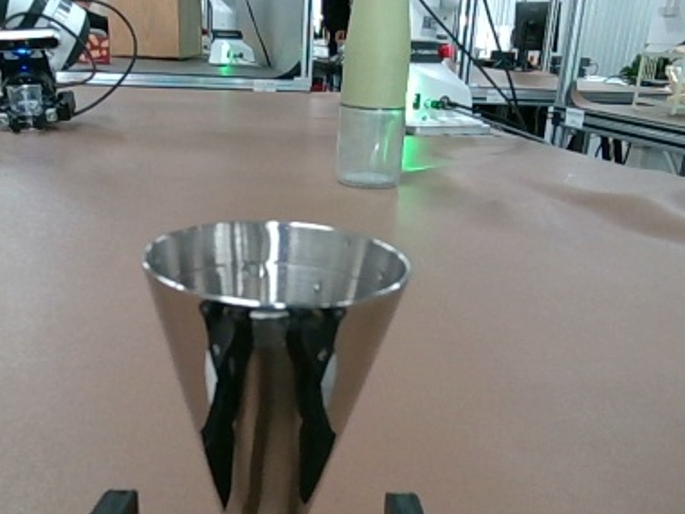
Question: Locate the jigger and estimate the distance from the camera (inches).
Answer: 273,359, 4 inches

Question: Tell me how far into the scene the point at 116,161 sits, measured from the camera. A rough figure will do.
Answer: approximately 32 inches

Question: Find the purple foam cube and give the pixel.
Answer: no purple foam cube in this image

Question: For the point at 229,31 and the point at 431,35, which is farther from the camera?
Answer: the point at 229,31

